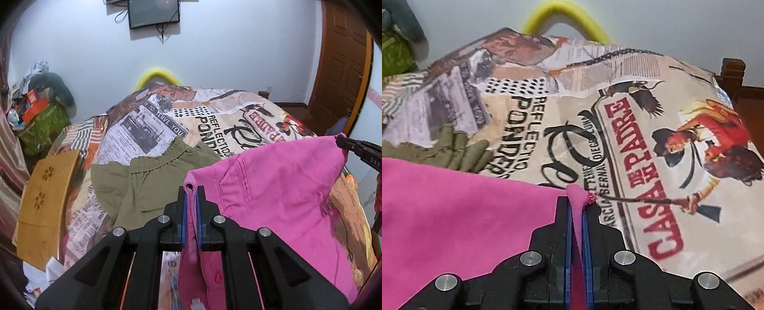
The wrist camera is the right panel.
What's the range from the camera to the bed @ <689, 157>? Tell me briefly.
30.9 cm, roughly.
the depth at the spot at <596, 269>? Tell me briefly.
Maybe 7.7 cm.
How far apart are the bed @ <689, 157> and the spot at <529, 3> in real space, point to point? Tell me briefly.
121.3 cm
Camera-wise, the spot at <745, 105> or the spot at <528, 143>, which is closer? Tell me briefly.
It's the spot at <528, 143>.
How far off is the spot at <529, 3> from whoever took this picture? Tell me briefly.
Roughly 118.1 cm from the viewpoint.
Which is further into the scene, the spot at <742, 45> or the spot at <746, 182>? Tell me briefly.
Probably the spot at <742, 45>.
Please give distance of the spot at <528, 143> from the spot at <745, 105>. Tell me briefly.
About 139.5 cm.
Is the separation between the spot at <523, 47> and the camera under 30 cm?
no
